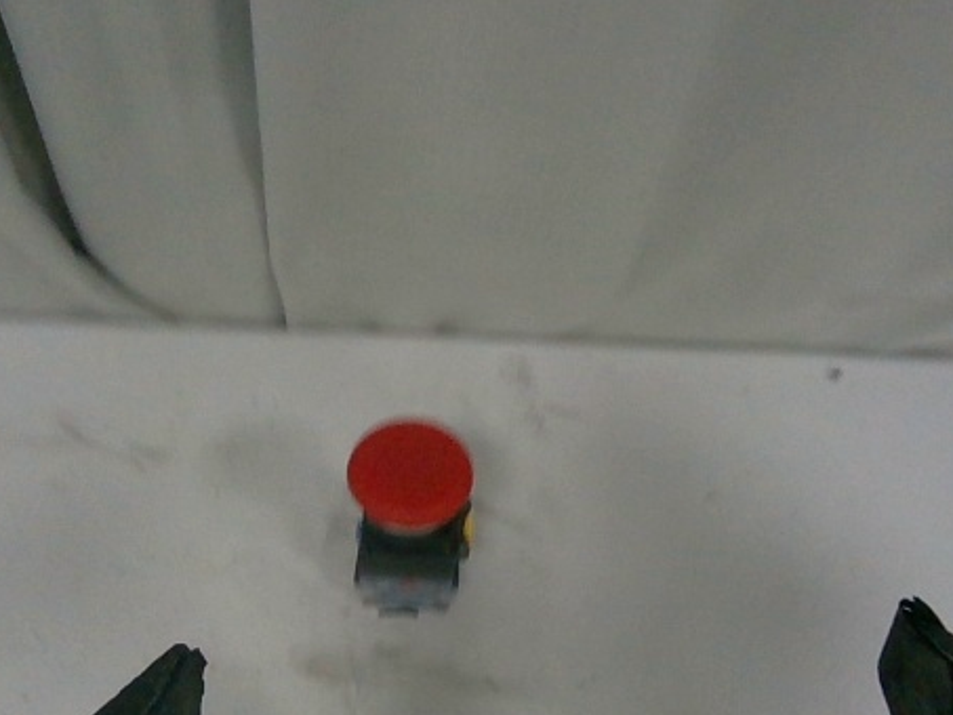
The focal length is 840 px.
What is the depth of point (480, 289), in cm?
33.5
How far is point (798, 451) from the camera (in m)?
0.353
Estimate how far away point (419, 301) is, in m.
0.344
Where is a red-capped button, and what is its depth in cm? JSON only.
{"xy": [409, 472], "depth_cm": 25.2}
